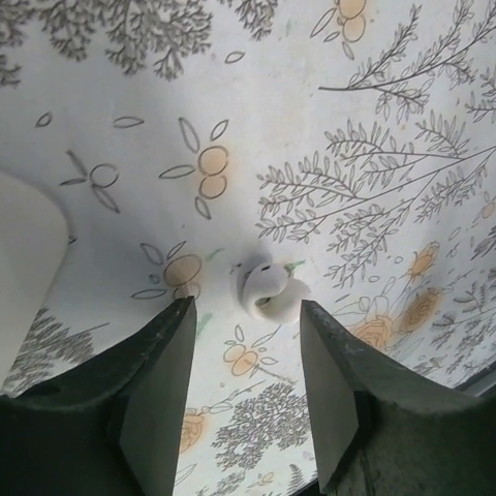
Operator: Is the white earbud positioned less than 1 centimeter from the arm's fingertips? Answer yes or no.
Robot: No.
